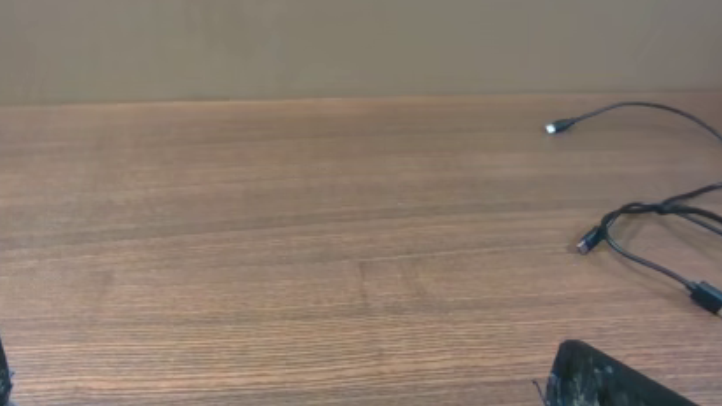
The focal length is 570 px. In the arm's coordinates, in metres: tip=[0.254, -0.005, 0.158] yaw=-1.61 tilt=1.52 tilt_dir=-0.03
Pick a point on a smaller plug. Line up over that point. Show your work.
Smaller plug: pixel (712, 300)
Where the gripper would land: below the image
Error right in the image ≈ 0.258 m
Error up in the image ≈ 0.193 m
Image right, in the arm's axes = (cos(yaw), sin(yaw)) = (cos(-1.61), sin(-1.61)) = (-0.039, -0.999)
Image up, in the arm's axes = (-sin(yaw), cos(yaw)) = (0.999, -0.039)
Move = error right * image right + error up * image up = 0.258 * (-0.039, -0.999) + 0.193 * (0.999, -0.039) = (0.183, -0.265) m
Target = tip + move = (0.254, -0.005) + (0.183, -0.265) = (0.437, -0.270) m
Length of the move = sqrt(0.183^2 + (-0.265)^2) = 0.322 m
Lined up to begin with (within 0.02 m)? 0.322 >= 0.02, so no
